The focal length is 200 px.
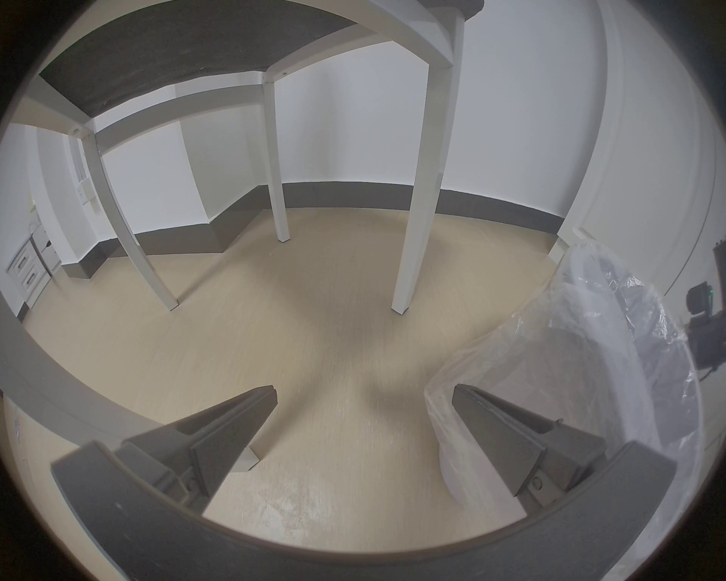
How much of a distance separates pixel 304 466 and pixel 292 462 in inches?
0.59

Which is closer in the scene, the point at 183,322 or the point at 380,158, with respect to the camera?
the point at 183,322

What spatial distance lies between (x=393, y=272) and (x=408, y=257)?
0.166 meters

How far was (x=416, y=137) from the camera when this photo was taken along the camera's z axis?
0.500 metres

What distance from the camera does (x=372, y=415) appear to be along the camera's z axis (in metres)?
0.230

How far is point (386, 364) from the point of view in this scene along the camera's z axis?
28.4cm

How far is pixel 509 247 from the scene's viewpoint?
0.551m

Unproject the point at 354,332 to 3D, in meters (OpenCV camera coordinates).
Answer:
(-0.015, 0.068, 0.322)

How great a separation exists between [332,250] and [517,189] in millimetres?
736

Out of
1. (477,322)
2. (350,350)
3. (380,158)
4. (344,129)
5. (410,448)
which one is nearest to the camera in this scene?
(410,448)

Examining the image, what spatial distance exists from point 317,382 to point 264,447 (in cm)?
11.5

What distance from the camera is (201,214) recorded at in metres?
0.392

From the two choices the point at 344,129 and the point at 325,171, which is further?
the point at 325,171

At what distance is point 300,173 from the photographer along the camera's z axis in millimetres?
587

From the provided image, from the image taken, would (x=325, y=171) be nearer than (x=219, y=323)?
No

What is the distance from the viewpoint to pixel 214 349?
0.279 m

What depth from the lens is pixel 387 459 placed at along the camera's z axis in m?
0.191

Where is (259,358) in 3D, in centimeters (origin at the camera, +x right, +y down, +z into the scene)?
(-16.3, 10.6, 27.7)

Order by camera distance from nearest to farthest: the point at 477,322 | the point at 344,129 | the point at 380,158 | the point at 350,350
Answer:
1. the point at 350,350
2. the point at 477,322
3. the point at 344,129
4. the point at 380,158

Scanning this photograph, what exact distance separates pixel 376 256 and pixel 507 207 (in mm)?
617

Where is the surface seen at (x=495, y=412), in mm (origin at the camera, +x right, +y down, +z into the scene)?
(51, 47, 59)

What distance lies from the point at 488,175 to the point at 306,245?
26.21 inches

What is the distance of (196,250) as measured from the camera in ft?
1.510
